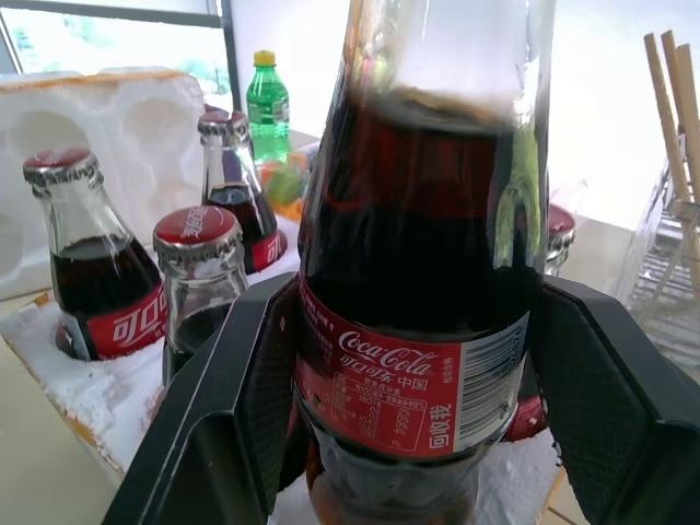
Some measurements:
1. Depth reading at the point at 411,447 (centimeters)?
About 8.1 centimetres.
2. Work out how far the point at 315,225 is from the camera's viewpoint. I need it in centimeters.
Estimated at 7.8 centimetres.
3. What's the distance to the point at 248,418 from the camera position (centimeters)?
I'd say 6.1 centimetres.
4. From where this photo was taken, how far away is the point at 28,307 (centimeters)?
23.0 centimetres or so.
